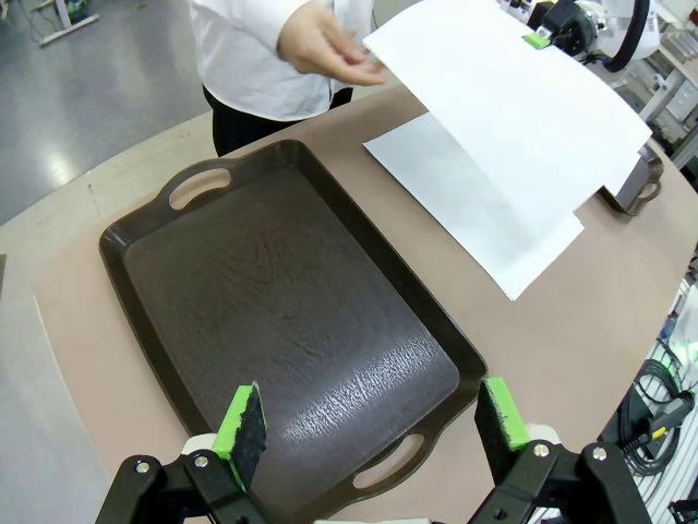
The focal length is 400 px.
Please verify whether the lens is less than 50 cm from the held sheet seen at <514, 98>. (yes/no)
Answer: Yes
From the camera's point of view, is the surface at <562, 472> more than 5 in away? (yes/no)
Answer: No
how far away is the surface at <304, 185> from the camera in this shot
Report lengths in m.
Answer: 0.492 m
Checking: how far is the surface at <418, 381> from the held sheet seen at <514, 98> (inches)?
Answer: 12.7 in
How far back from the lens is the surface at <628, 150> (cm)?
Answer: 34.1 cm
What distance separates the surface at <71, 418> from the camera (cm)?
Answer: 106.6 cm
